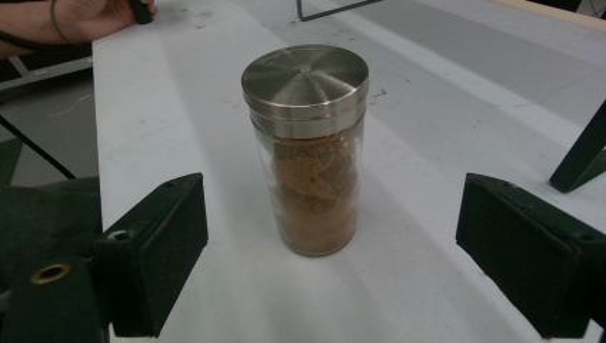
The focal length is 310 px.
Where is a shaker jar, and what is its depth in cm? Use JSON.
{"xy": [306, 82], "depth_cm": 11.3}
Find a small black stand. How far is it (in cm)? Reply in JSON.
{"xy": [582, 166], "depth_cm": 17.2}
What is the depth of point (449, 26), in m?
0.372
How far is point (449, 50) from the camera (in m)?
0.330
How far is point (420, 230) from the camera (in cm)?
17.9
